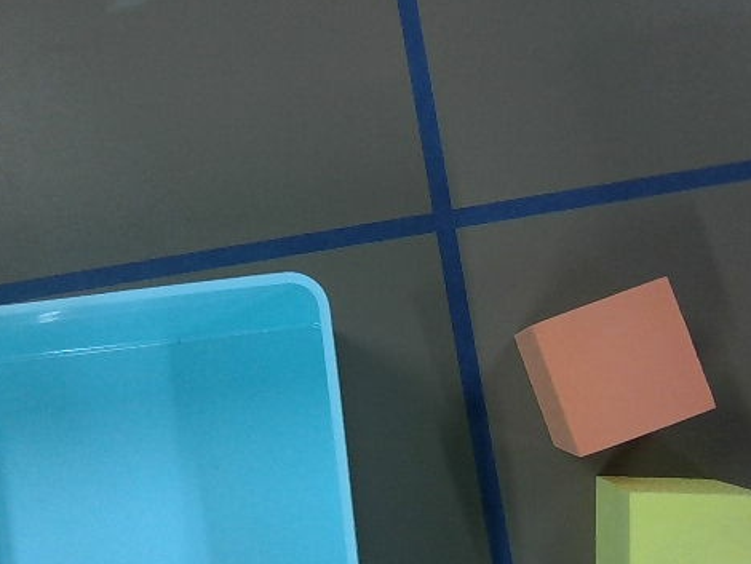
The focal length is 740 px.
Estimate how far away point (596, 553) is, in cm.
37.2
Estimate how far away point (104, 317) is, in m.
0.308
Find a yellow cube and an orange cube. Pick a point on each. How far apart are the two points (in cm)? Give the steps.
Yellow cube: pixel (683, 544), depth: about 31.8 cm
Orange cube: pixel (612, 365), depth: about 32.1 cm
Offset across the image: about 8.2 cm
Depth offset = 32.1 - 31.8 = 0.3 cm
Distance = sqrt(offset across the image^2 + depth offset^2) = sqrt(8.2^2 + 0.3^2) = 8.2 cm
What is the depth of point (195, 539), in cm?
37.6
